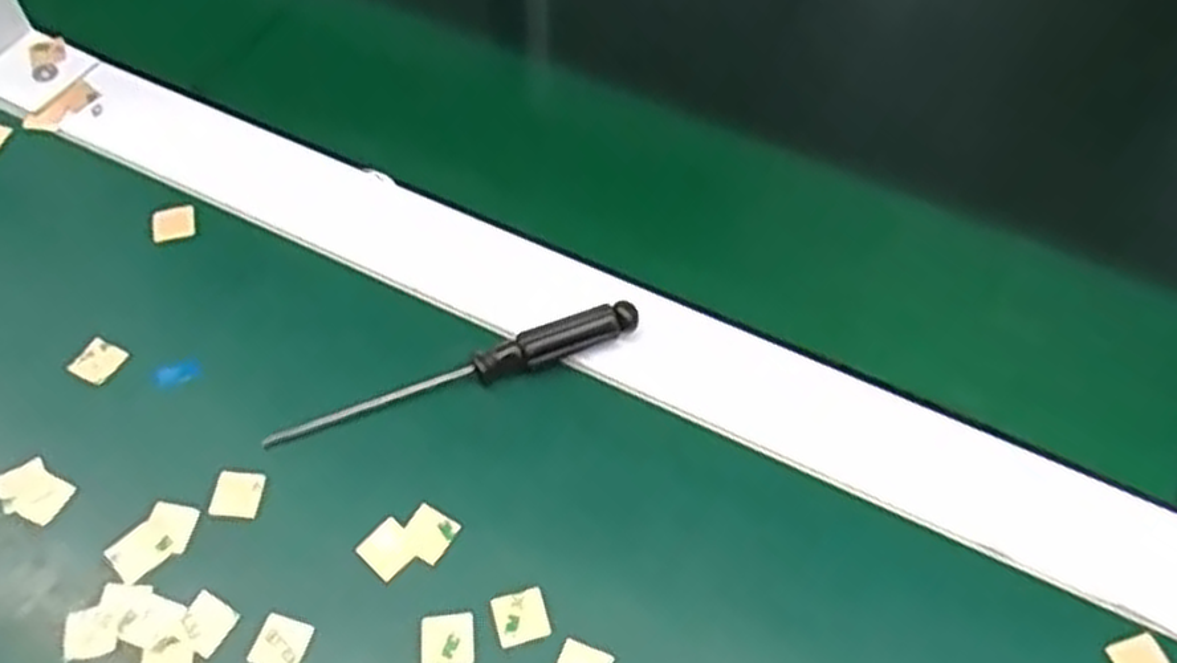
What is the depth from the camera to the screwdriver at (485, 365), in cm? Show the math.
Edges: (266, 448), (632, 303)
Physical span across the line of sight: about 13.5 cm
Span in the image = sqrt((632 - 266)^2 + (448 - 303)^2) = 394 px
Focal length: about 1000 px
Depth = focal length * physical span / span in the image = 1000 * 13.5 / 394 = 34.3 cm
